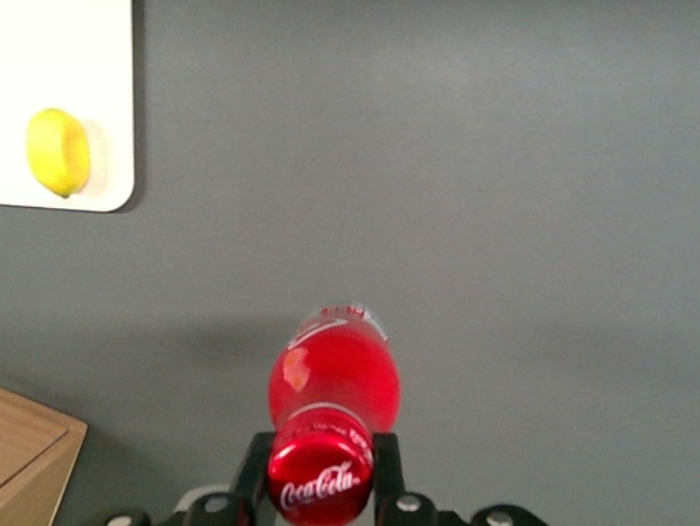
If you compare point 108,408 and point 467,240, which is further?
point 108,408

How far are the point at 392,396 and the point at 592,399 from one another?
48.3cm

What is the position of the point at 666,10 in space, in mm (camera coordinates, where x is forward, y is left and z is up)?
(517, -308, 246)

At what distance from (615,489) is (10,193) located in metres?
0.754

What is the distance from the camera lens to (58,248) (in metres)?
0.564

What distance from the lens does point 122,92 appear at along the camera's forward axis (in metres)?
0.535

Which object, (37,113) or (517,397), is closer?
(37,113)

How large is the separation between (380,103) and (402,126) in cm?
3.2

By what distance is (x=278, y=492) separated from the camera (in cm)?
12.7

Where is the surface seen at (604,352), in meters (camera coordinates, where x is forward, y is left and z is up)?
(0.578, -0.282, -0.100)

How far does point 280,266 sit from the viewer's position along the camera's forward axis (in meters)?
0.564

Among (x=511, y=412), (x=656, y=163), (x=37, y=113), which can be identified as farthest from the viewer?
(x=511, y=412)

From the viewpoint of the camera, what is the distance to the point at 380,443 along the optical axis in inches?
5.50

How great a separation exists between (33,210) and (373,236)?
360 mm

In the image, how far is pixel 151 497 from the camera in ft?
2.015

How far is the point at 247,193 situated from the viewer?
55.1 cm

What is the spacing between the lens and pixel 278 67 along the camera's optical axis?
530 millimetres

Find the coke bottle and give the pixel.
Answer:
(333, 396)
